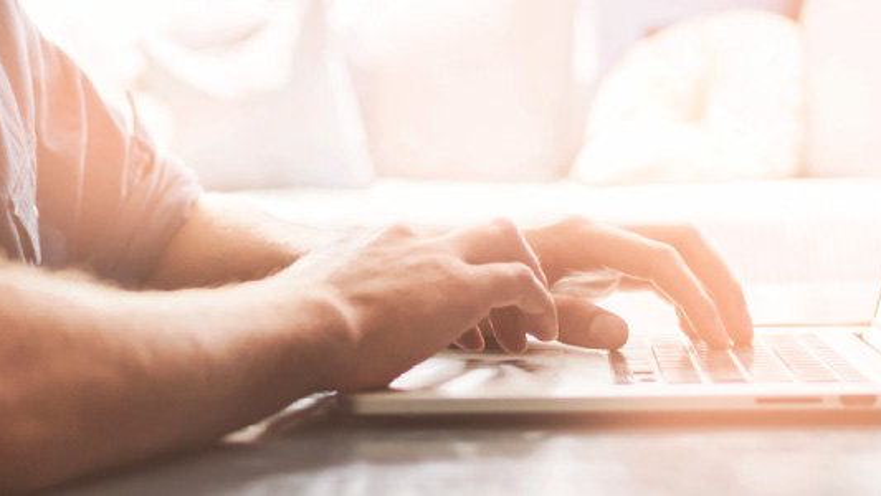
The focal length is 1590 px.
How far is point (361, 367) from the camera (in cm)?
49.9
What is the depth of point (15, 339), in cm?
42.6
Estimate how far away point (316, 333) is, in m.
0.486
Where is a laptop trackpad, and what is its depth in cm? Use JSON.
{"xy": [496, 371], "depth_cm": 57.9}
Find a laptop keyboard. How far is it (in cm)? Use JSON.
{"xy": [734, 361], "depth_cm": 61.0}
